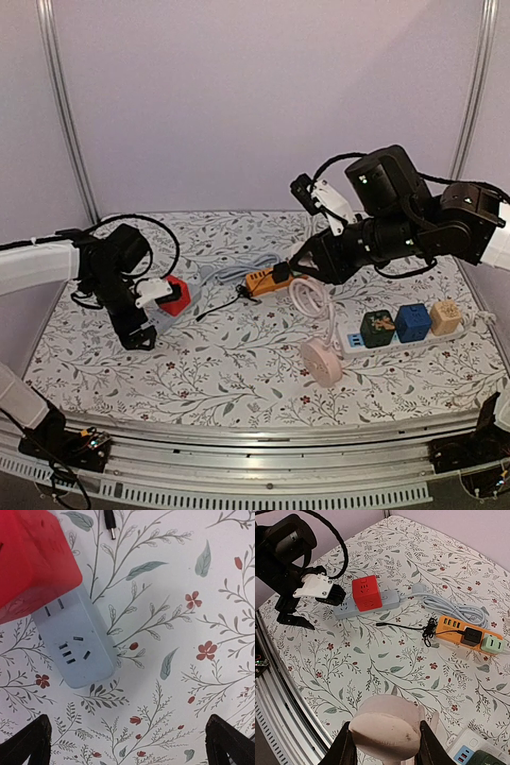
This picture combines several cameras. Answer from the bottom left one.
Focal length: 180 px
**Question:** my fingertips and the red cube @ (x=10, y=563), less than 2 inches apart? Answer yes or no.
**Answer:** No.

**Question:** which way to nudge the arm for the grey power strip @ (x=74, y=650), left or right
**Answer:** Left.

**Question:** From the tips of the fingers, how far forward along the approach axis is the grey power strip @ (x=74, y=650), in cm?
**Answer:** ~5.0 centimetres.

